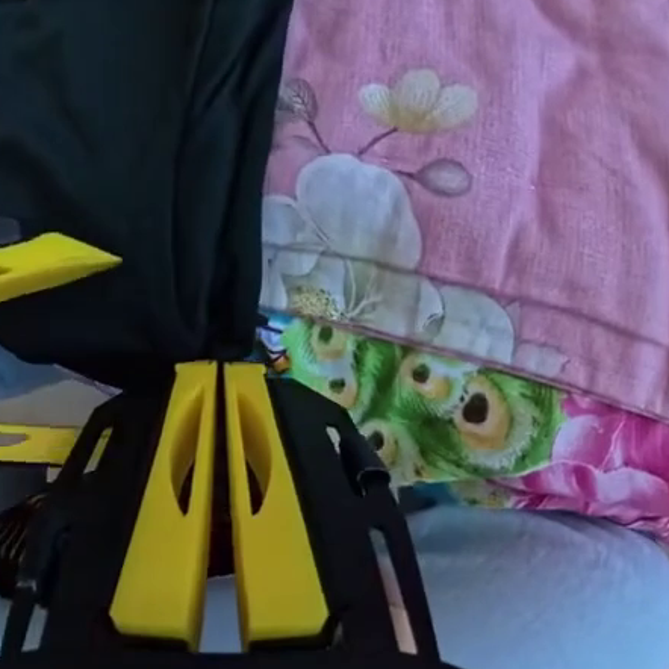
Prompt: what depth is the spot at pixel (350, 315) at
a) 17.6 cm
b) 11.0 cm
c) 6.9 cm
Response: a

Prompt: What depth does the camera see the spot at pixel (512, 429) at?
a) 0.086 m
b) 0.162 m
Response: b

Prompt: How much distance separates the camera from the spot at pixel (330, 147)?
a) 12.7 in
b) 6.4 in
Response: b

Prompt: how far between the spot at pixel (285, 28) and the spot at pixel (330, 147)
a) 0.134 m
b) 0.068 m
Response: b

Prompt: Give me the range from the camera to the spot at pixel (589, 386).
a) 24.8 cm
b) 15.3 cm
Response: b

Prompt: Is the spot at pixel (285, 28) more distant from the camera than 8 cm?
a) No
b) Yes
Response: b

